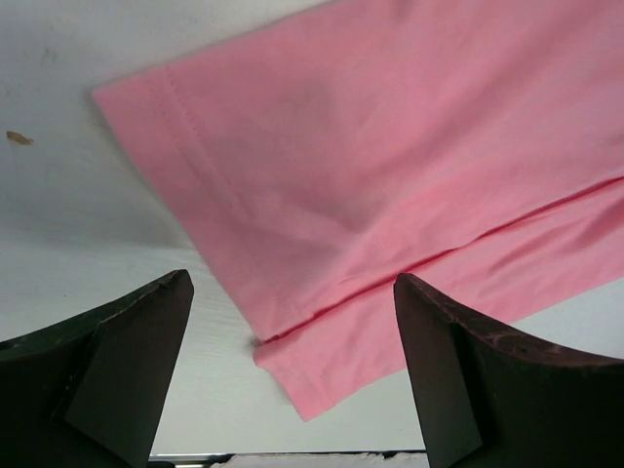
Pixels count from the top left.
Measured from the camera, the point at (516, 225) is 20 centimeters away.
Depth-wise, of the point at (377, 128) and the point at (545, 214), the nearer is the point at (377, 128).
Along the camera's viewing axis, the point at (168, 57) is 12 centimeters out.
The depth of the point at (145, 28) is 11 centimeters.
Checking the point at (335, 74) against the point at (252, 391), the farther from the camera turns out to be the point at (252, 391).
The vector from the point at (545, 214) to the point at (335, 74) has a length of 14 centimeters.
